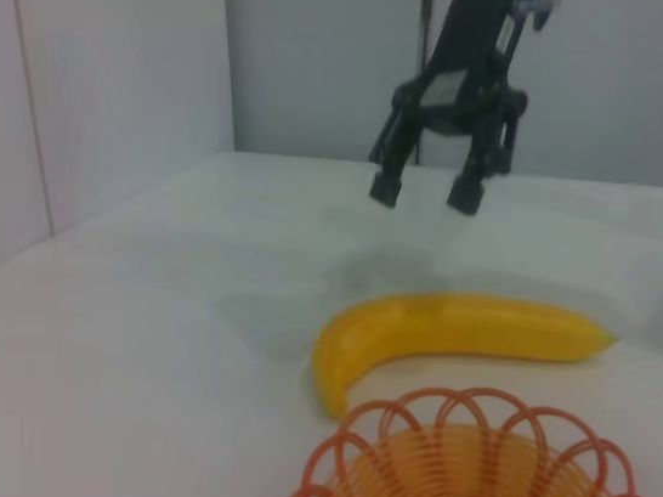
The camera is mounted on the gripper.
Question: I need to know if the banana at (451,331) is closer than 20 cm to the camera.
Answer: No.

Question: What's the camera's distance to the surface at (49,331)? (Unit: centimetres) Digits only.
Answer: 50.6

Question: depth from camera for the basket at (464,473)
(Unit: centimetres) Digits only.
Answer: 33.1

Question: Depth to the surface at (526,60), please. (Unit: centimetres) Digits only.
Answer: 88.9

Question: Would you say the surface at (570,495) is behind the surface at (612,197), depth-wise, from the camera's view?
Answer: No.

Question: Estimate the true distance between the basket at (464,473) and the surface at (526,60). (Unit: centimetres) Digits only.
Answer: 66.7

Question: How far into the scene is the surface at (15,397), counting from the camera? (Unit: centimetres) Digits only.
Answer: 43.0

